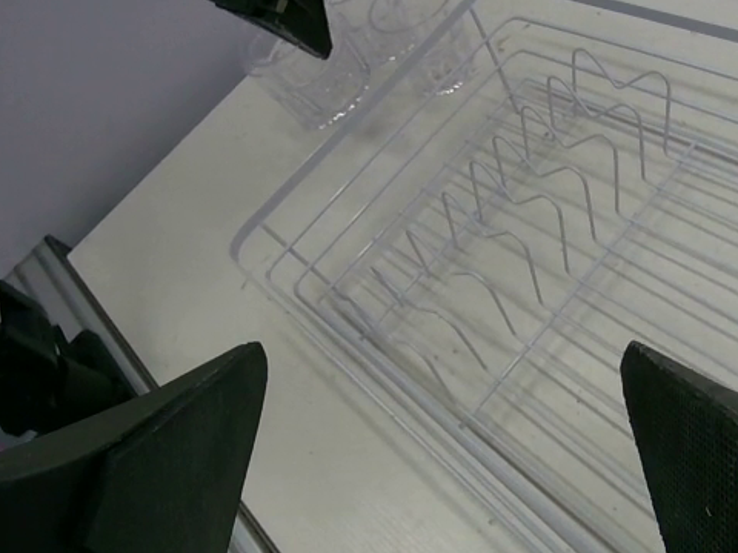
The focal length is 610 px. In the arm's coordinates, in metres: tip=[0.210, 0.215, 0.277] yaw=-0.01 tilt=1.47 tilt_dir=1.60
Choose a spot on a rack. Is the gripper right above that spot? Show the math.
Rack: pixel (608, 192)
Going straight down, the gripper lands at: (603, 527)
Offset right in the image ≈ 0.040 m
Offset up in the image ≈ 0.241 m
Image right, in the arm's axes = (cos(yaw), sin(yaw)) = (cos(-0.01), sin(-0.01)) = (1.000, -0.010)
Image up, in the arm's axes = (-sin(yaw), cos(yaw)) = (0.010, 1.000)
Move = offset right × image right + offset up × image up = 0.040 × (1.000, -0.010) + 0.241 × (0.010, 1.000) = (0.042, 0.241) m
Target = tip + move = (0.210, 0.215) + (0.042, 0.241) = (0.252, 0.456) m
Length of the move = √(0.042² + 0.241²) = 0.245 m
Lined up (within 0.02 m)? 0.245 ≥ 0.02, so no
